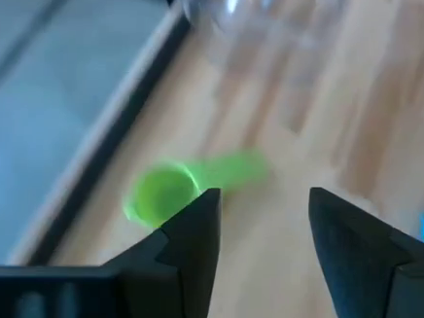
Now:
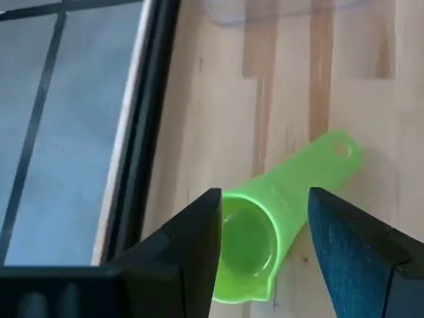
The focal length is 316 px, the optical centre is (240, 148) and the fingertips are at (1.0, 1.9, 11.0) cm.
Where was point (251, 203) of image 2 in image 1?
[186, 175]
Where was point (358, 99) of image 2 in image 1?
[275, 138]
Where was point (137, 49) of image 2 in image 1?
[146, 53]
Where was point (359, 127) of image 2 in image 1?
[270, 155]
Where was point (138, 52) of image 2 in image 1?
[146, 56]
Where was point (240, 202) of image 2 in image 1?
[180, 172]
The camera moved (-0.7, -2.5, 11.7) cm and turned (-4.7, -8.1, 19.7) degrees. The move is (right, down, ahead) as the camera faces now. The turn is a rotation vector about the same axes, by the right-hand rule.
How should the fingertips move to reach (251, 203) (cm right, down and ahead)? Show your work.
In image 1: (186, 175)
Lens distortion: small
Without the rotation = (186, 175) rotated by (4.7, 8.1, -19.7) degrees = (238, 158)
Shift in y = 158 - 203 = -45 px
Pixels from centre = 158 - 148 = 10 px
Depth = (focal length * move down - pixels from centre * move ahead) / shift = (316 * (-2.5) - 10 * 11.7) / (-45) = (-790 - 117) / (-45) = -907 / (-45) = 20.2 cm
Right of the camera = (x - centre x) * depth / focal length = (251 - 240) * 20.2 / 316 = 0.7 cm
Down from the camera = (y - centre y) * depth / focal length = (203 - 148) * 20.2 / 316 = 3.5 cm
Offset = (right, down, depth) - fingertips = (0.7, 3.5, 20.2) - (1.0, 1.9, 11.0) = (-0.3, 1.6, 9.2) cm
Between the fingers? no
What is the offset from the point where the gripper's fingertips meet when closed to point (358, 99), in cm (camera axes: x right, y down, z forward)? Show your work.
In image 1: (275, 138)
Lens distortion: small
Without the rotation = (275, 138) rotated by (4.7, 8.1, -19.7) degrees = (311, 92)
Shift in x = 311 - 358 = -47 px
Pixels from centre = 311 - 240 = 71 px
Depth = (focal length * move right - pixels from centre * move ahead) / shift = (316 * (-0.7) - 71 * 11.7) / (-47) = (-221.2 - 830.7) / (-47) = -1051.9 / (-47) = 22.4 cm
Right of the camera = (x - centre x) * depth / focal length = (358 - 240) * 22.4 / 316 = 8.4 cm
Down from the camera = (y - centre y) * depth / focal length = (99 - 148) * 22.4 / 316 = -3.5 cm
Offset = (right, down, depth) - fingertips = (8.4, -3.5, 22.4) - (1.0, 1.9, 11.0) = (7.4, -5.4, 11.4) cm
Between the fingers? no
